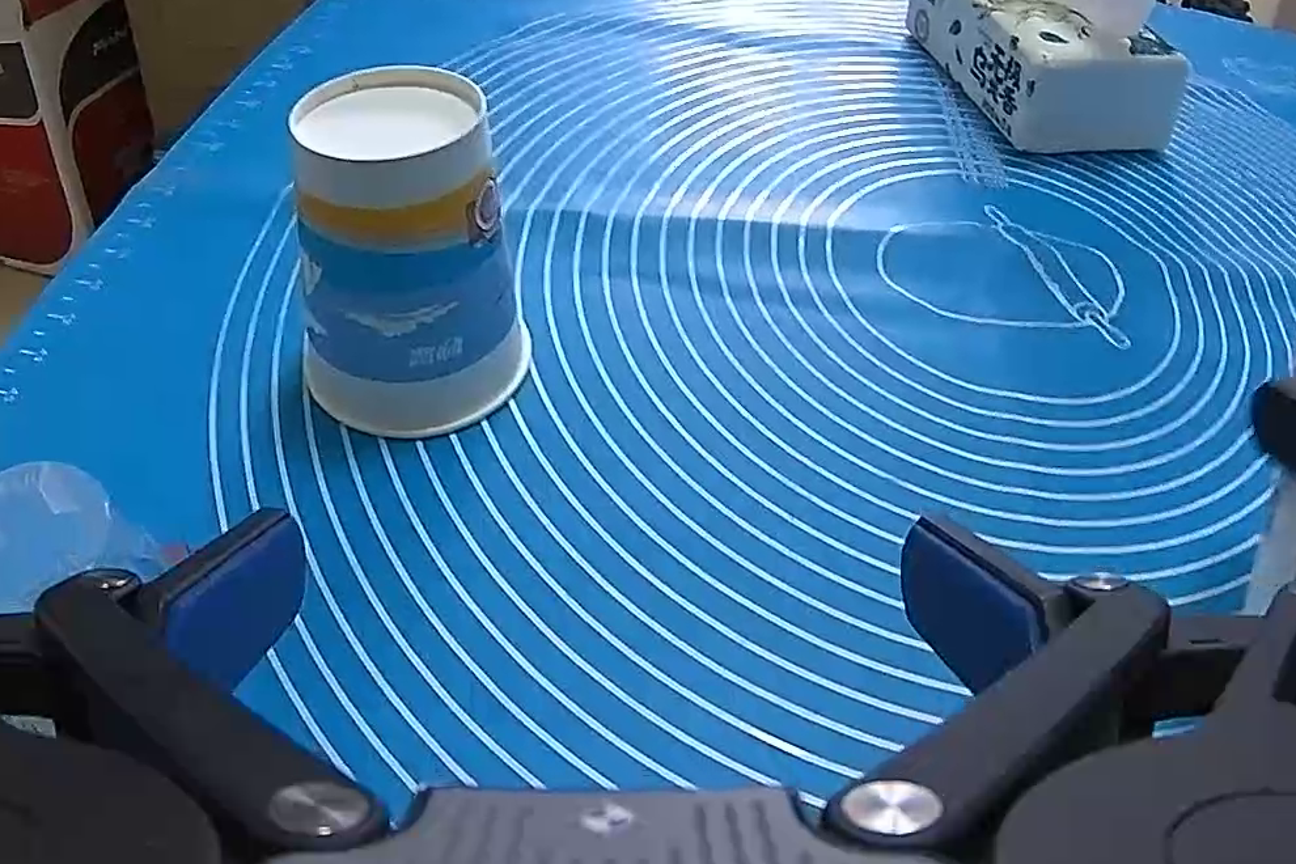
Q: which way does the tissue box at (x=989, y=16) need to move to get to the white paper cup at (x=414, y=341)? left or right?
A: left
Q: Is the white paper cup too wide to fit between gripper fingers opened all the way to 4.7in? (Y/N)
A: N
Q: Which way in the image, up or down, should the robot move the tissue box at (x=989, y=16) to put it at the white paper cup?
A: down
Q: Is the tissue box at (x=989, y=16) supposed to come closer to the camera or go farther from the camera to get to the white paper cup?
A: closer
